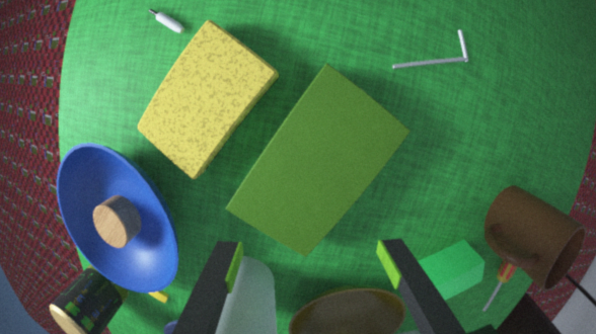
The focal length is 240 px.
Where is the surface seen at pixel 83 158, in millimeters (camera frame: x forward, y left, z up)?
(171, 210, 7)

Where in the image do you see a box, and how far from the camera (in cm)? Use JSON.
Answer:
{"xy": [317, 162], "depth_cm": 16.5}

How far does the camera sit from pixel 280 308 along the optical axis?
25.1 centimetres

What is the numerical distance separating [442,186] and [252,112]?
188 mm

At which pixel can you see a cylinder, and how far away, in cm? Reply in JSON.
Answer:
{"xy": [117, 221], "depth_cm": 18.2}

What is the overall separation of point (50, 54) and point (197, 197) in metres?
1.600

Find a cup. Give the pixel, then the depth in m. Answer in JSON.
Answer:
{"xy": [249, 308], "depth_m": 0.159}

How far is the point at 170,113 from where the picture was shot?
0.534 ft

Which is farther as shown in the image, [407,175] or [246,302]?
[407,175]

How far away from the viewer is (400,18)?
0.163 metres

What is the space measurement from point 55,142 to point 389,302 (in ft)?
5.582

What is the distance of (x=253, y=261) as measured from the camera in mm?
223

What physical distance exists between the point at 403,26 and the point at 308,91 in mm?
107

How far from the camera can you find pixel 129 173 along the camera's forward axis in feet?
0.652

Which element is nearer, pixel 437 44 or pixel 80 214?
pixel 437 44

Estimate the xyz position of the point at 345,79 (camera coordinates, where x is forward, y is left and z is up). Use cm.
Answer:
(14.9, -3.1, 5.7)

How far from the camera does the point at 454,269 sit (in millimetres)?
195

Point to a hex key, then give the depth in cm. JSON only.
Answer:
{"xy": [438, 60], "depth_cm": 16.8}

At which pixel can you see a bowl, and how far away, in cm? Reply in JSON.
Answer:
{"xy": [348, 317], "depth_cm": 25.1}

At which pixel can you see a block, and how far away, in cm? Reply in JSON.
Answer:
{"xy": [454, 268], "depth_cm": 19.6}

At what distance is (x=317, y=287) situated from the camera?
240 mm

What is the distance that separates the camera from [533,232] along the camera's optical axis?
14.3cm
